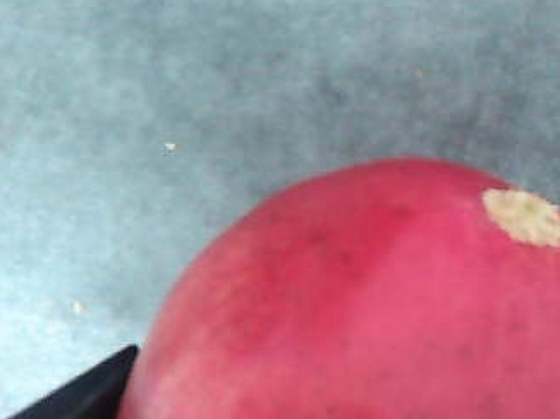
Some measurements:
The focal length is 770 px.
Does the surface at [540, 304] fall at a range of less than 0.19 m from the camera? yes
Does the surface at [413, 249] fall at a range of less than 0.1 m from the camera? yes
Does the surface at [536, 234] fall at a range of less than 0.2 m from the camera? yes
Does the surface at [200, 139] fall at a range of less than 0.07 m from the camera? no
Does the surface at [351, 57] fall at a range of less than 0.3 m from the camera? yes
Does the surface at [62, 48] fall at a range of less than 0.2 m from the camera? yes
